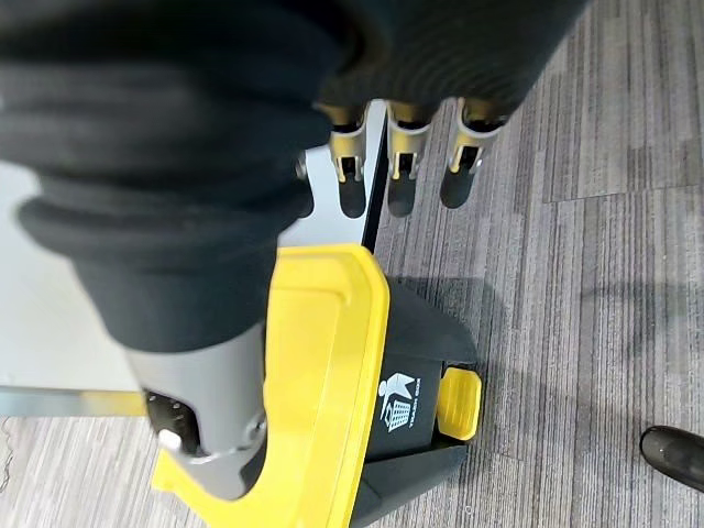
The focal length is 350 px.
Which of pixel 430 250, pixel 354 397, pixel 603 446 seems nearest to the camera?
pixel 354 397

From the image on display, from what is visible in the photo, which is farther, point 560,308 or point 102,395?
point 560,308

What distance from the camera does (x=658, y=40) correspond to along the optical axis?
58.2cm

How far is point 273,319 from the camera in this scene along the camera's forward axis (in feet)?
1.24

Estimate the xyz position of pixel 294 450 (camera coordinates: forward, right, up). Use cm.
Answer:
(31.7, -3.9, -15.7)

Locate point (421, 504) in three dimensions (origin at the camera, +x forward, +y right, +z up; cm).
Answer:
(60.5, 14.9, -39.4)

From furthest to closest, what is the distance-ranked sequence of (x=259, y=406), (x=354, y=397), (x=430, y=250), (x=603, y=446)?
(x=430, y=250) > (x=603, y=446) > (x=354, y=397) > (x=259, y=406)

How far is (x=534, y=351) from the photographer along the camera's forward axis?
0.57m

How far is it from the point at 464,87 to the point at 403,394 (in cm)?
35.7

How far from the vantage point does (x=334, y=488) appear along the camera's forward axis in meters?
0.29

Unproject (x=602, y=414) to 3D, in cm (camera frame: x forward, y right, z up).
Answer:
(50.2, 38.8, -19.6)

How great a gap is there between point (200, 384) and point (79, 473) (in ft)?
6.06

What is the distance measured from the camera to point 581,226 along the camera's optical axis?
0.58m

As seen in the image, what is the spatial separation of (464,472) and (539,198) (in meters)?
0.50

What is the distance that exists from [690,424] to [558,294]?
23.3cm

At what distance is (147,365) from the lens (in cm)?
6.4

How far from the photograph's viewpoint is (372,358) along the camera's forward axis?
298 millimetres

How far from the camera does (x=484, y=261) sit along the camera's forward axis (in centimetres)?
66.0

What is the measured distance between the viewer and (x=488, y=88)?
7.7cm

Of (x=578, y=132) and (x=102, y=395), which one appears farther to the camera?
(x=578, y=132)

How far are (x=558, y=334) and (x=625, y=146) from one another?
0.34 m

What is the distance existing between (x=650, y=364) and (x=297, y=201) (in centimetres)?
63.2

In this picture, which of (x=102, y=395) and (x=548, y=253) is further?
(x=548, y=253)
